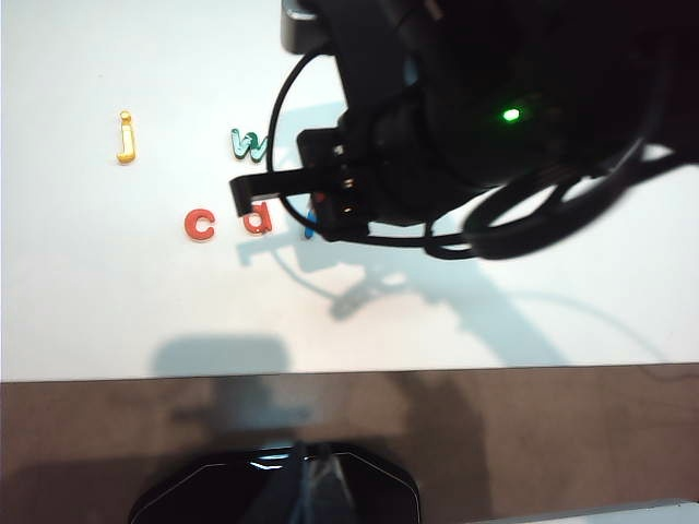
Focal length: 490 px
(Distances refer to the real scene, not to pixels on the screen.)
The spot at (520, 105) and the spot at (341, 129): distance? 118 mm
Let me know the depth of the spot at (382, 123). 225 mm
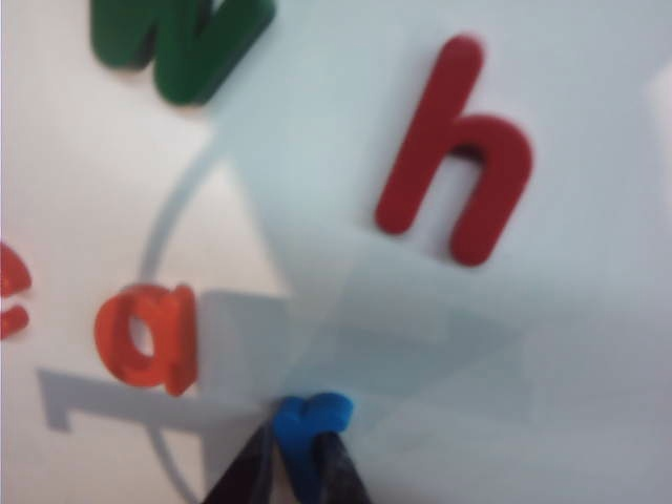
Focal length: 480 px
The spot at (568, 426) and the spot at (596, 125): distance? 55 mm
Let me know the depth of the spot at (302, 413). 99 mm
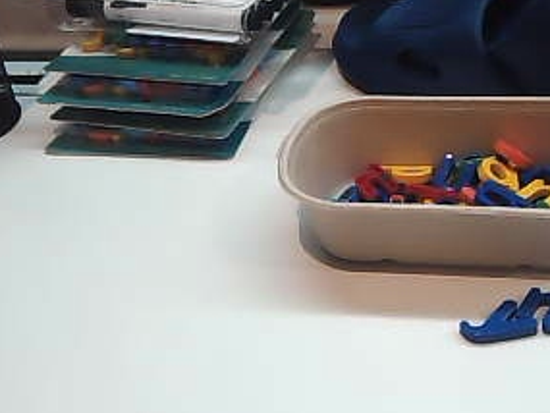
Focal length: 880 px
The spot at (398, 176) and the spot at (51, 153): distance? 241 mm
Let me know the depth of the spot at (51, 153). 603 mm
